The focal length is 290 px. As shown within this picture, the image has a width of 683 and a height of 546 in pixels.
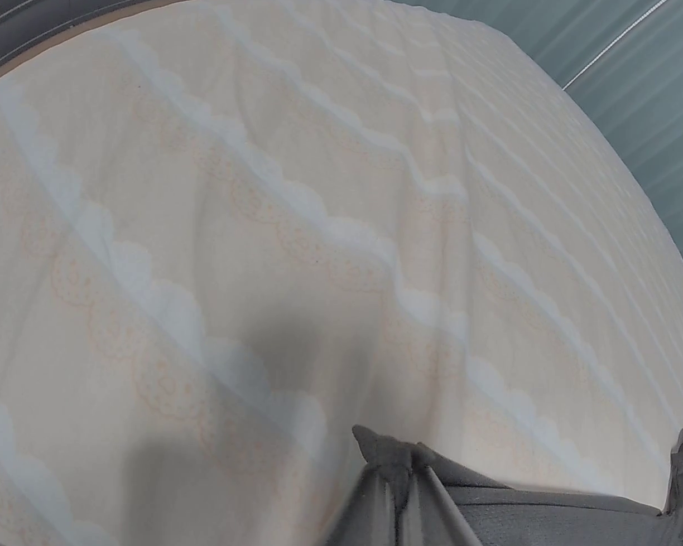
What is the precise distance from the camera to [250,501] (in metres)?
0.074

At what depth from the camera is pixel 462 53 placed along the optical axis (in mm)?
366

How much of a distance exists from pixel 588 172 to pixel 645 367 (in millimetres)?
326

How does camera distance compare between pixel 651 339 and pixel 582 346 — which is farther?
pixel 651 339

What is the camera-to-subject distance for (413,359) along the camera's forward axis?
0.113 metres

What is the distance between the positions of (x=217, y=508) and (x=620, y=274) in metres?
0.411

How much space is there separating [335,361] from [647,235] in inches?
29.00

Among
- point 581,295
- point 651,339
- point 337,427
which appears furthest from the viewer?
point 651,339

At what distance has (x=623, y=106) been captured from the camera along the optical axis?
76.1 cm

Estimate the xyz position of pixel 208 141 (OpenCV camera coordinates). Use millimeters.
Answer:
(-66, -65, 136)

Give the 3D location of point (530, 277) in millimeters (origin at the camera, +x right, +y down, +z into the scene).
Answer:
(125, 0, 168)

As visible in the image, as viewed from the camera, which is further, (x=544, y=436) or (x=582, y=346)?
(x=582, y=346)

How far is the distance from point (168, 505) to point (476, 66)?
1.762 feet

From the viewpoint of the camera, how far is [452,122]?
216mm

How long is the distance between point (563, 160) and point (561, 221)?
170 millimetres

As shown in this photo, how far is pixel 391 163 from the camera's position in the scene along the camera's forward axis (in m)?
0.167

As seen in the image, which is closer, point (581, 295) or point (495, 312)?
point (495, 312)

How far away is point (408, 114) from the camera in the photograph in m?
0.201

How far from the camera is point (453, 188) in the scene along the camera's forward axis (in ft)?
0.569

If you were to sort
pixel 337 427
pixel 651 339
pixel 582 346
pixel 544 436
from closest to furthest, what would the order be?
pixel 337 427
pixel 544 436
pixel 582 346
pixel 651 339

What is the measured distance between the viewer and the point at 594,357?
0.160 metres

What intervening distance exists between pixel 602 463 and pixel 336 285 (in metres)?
0.216

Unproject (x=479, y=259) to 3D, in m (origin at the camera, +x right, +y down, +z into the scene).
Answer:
(0.079, -0.009, 0.156)
